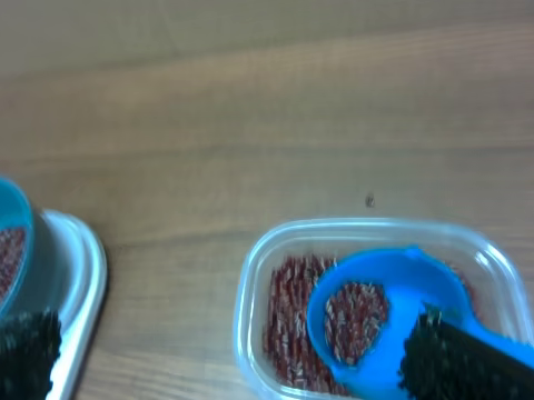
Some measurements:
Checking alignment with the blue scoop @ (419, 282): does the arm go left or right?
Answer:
Right
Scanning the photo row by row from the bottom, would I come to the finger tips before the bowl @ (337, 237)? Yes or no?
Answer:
Yes
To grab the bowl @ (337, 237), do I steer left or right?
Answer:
Right
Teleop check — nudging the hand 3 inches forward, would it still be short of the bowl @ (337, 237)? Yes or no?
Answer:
Yes
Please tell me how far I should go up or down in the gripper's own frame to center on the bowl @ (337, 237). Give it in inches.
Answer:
Down by 2.1 inches
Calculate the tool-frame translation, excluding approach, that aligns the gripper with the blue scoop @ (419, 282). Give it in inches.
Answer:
Right by 4.6 inches, then down by 2.9 inches
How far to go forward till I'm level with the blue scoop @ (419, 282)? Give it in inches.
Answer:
4.6 inches
